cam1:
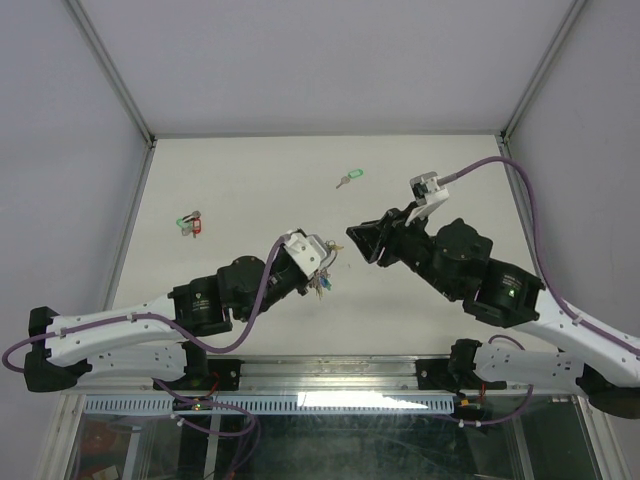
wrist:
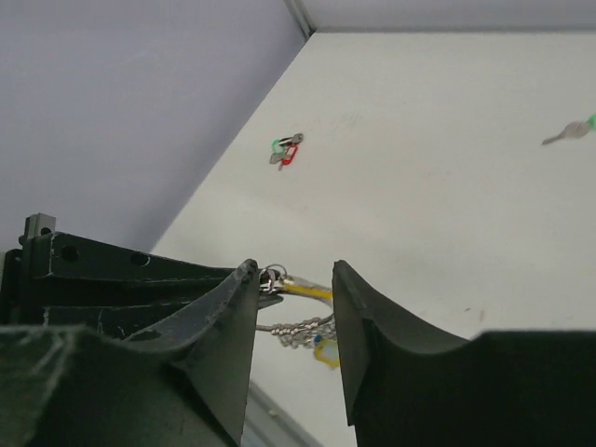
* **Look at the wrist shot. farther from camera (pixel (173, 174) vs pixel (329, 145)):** pixel (173, 174)
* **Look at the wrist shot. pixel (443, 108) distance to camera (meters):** 0.60
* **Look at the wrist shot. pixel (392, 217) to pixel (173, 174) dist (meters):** 0.52
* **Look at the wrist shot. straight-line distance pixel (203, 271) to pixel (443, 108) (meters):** 0.54
